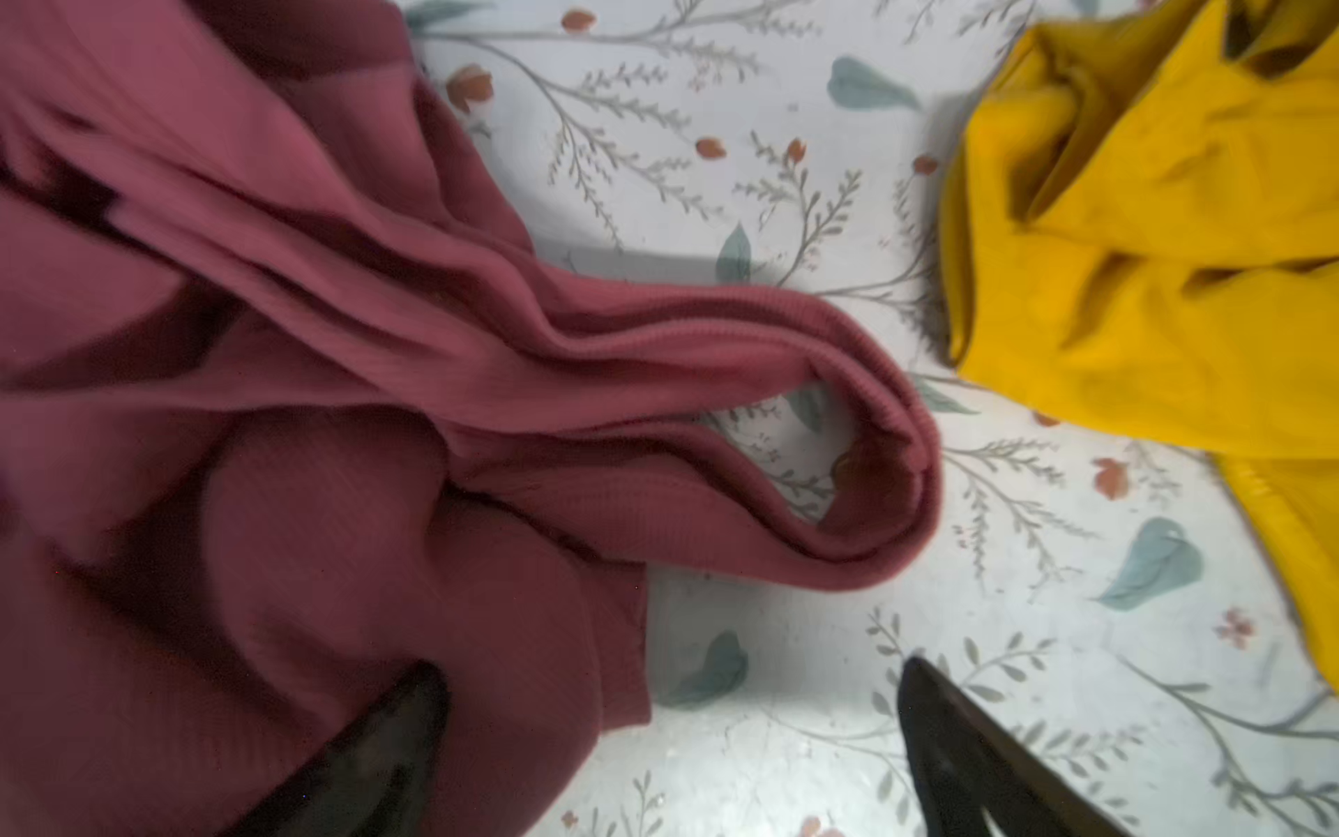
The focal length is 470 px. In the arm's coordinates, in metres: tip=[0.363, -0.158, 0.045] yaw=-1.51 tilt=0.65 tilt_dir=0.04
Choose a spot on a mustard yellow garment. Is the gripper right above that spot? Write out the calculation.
Mustard yellow garment: pixel (1141, 204)
Spot straight below the gripper: (663, 642)
Gap right in the image ≈ 0.125 m
Gap up in the image ≈ 0.107 m
Image right, in the arm's axes = (cos(yaw), sin(yaw)) = (cos(-1.51), sin(-1.51)) = (0.061, -0.998)
Image up, in the arm's axes = (-sin(yaw), cos(yaw)) = (0.998, 0.061)
Move = gap right × image right + gap up × image up = 0.125 × (0.061, -0.998) + 0.107 × (0.998, 0.061) = (0.114, -0.118) m
New position = tip + move = (0.363, -0.158) + (0.114, -0.118) = (0.477, -0.276) m
Length of the move = √(0.114² + (-0.118)²) = 0.164 m
Lined up (within 0.02 m)? 0.164 ≥ 0.02, so no
